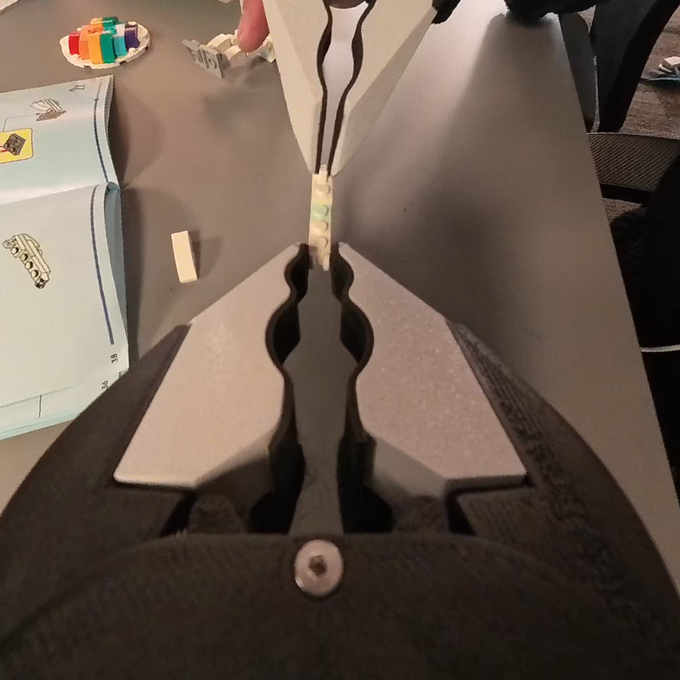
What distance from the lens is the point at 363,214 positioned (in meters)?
0.217

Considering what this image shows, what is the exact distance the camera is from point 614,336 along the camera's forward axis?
190 millimetres

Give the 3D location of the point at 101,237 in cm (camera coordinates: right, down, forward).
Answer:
(-10.9, -4.8, 17.7)

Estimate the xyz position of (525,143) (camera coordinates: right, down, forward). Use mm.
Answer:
(114, -124, 245)

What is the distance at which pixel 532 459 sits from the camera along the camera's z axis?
0.071 m

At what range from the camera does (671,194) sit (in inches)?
8.42

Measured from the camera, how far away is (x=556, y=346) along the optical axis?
18.7 cm

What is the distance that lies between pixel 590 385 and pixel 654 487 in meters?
0.040

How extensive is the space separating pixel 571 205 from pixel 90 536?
0.830 feet

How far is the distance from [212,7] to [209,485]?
1.319ft

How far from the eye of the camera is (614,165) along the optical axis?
16.54 inches

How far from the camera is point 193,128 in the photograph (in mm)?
243

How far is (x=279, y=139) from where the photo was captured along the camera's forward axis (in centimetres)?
24.1

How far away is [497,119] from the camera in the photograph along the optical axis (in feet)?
0.836

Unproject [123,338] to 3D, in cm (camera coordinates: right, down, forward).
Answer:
(-9.3, -0.2, 17.3)
